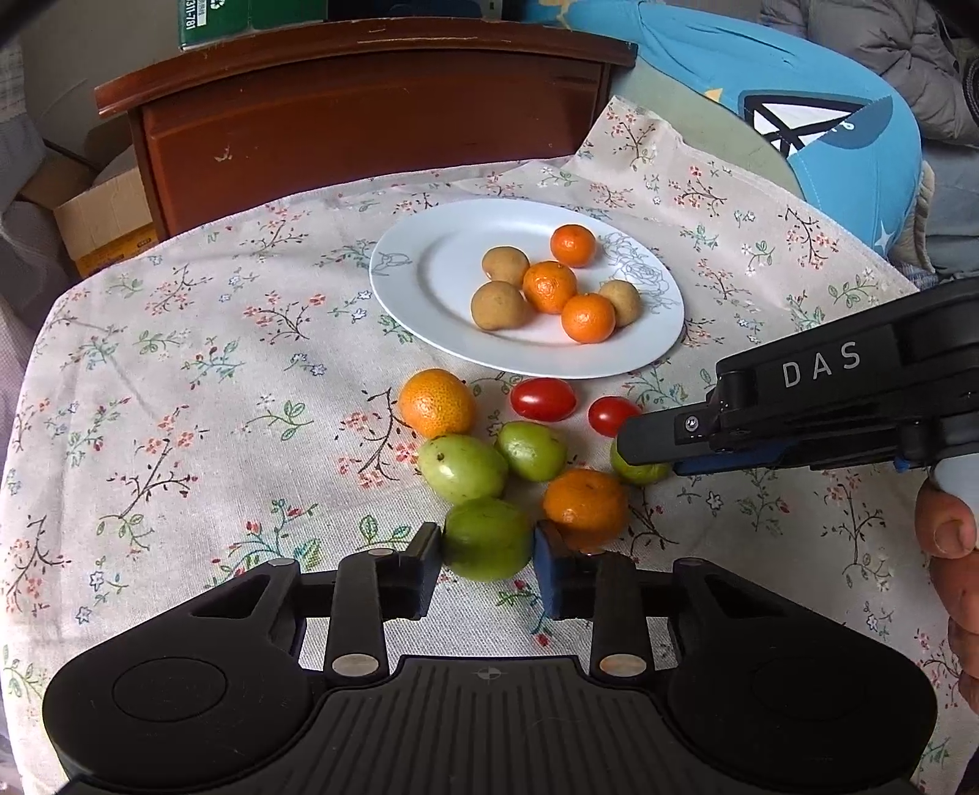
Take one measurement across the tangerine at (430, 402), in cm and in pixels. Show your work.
Actual size ≈ 3.2 cm
Endpoints: (398, 407), (473, 397)
Size in the image = √((473 − 398)² + (407 − 397)²) = 76 px
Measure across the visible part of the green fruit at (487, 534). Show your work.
Actual size ≈ 2.9 cm
Endpoints: (487, 497), (487, 581)
Size in the image = 581 − 497 = 84 px
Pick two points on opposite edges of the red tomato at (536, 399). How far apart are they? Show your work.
Actual size ≈ 3.1 cm
Endpoints: (510, 399), (576, 399)
Size in the image = 576 − 510 = 66 px
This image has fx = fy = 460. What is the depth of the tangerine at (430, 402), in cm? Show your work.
Distance = focal length × actual size ÷ size in the image = 460 × 3.2 ÷ 76 = 19.4 cm
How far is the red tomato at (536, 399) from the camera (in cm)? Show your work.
Distance = focal length × actual size ÷ size in the image = 460 × 3.1 ÷ 66 = 21.6 cm
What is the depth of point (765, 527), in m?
0.184
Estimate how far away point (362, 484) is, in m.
0.187
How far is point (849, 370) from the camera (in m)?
0.075
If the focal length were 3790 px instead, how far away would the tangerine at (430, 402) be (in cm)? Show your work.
Distance = focal length × actual size ÷ size in the image = 3790 × 3.2 ÷ 76 = 159.6 cm
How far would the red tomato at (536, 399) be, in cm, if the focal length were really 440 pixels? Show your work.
Distance = focal length × actual size ÷ size in the image = 440 × 3.1 ÷ 66 = 20.7 cm
